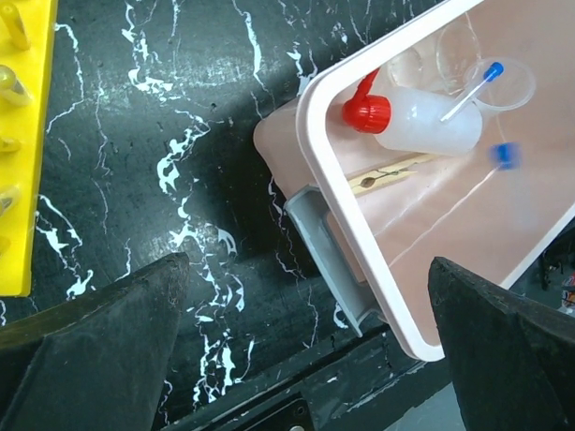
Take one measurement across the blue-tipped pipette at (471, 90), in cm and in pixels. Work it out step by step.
Physical size ≈ 7.9 cm
Edge pixels: (440, 121), (501, 63)
Apparent size = √((501 − 440)² + (121 − 63)²) = 84 px
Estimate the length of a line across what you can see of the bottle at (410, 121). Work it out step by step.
Physical size ≈ 5.5 cm
Edge pixels: (401, 150), (421, 91)
Apparent size = √((421 − 401)² + (150 − 91)²) = 62 px
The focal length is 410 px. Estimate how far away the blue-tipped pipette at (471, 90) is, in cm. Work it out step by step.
Depth = focal length × physical size ÷ apparent size = 410 × 7.9 ÷ 84 = 38.6 cm
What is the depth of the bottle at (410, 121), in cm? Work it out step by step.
Depth = focal length × physical size ÷ apparent size = 410 × 5.5 ÷ 62 = 36.4 cm
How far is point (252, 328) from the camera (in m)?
0.373
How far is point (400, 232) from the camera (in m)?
0.421
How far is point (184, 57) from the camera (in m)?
0.312
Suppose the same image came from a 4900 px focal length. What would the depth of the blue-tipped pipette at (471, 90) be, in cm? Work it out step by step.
Depth = focal length × physical size ÷ apparent size = 4900 × 7.9 ÷ 84 = 460.8 cm
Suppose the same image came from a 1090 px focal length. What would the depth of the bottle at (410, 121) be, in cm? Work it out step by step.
Depth = focal length × physical size ÷ apparent size = 1090 × 5.5 ÷ 62 = 96.7 cm
